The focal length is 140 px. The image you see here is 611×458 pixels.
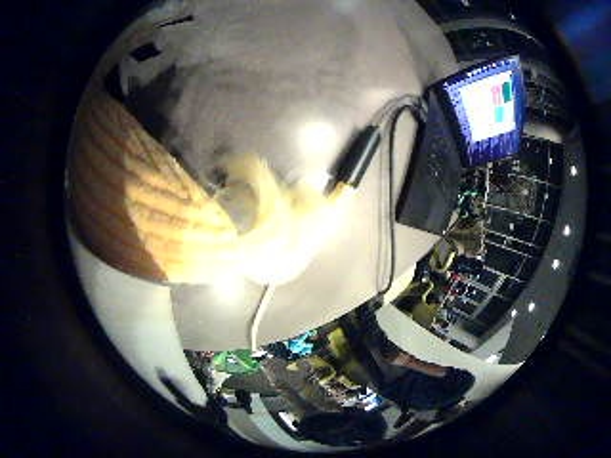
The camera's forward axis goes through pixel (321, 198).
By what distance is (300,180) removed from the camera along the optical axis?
11.7 cm

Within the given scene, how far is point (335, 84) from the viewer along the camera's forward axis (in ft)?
0.376

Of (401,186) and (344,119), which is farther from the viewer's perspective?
(401,186)

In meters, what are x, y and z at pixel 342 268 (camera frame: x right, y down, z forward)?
(0.022, 0.095, 0.162)

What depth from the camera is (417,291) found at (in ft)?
5.484

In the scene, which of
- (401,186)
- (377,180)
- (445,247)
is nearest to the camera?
(377,180)

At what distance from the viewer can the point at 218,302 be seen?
0.306 ft

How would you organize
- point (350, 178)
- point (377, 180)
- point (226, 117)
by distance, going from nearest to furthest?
point (226, 117) < point (350, 178) < point (377, 180)

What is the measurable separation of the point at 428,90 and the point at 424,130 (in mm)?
92

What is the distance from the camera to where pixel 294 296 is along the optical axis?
0.135 meters

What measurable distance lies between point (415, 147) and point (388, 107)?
0.266 feet

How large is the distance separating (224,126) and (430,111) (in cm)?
27.9

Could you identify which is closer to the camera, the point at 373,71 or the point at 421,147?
the point at 373,71

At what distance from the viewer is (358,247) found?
16.8cm

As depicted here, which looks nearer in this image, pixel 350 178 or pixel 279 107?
pixel 279 107

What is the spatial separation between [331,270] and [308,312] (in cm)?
7.2

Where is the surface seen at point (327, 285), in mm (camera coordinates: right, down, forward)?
(3, 116, 156)

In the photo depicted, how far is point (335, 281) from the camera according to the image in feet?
0.527

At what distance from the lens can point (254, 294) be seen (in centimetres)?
11.2

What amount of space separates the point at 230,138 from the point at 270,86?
0.049 meters

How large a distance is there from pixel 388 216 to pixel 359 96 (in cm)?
15.6

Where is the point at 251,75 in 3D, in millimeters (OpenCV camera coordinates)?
(-55, -87, 80)

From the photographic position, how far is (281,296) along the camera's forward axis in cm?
12.7
